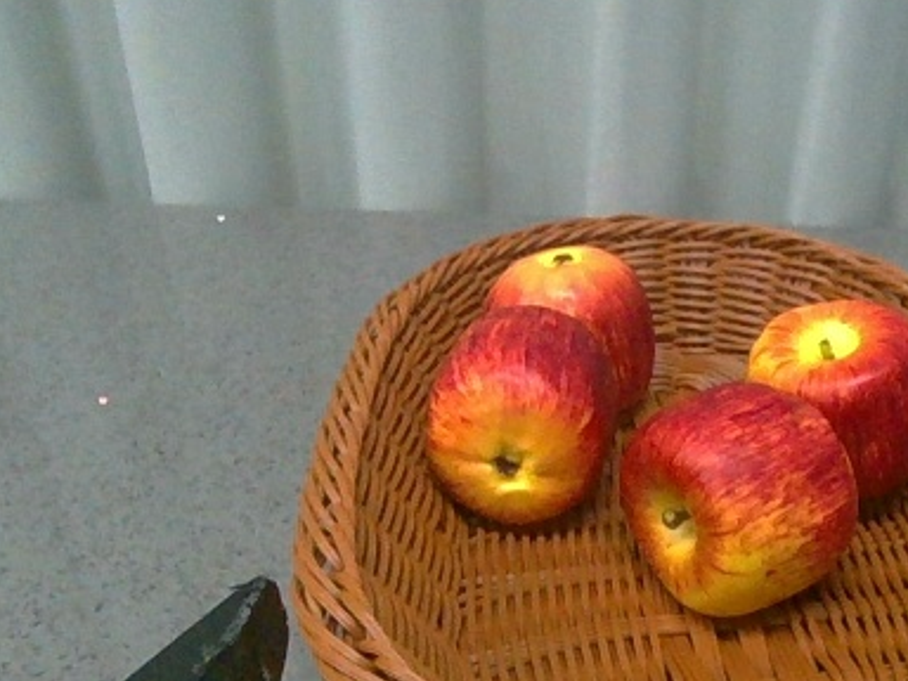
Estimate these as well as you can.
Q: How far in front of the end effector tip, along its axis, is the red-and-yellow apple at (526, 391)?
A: 18.4 centimetres.
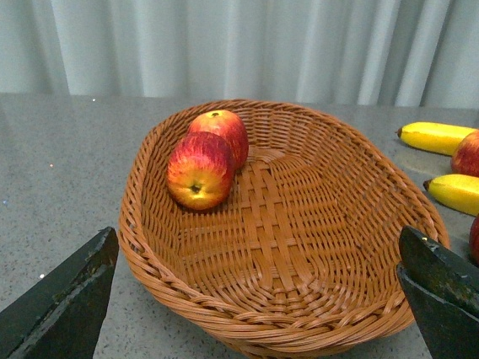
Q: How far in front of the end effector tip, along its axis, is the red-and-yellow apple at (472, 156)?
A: 25.0 centimetres.
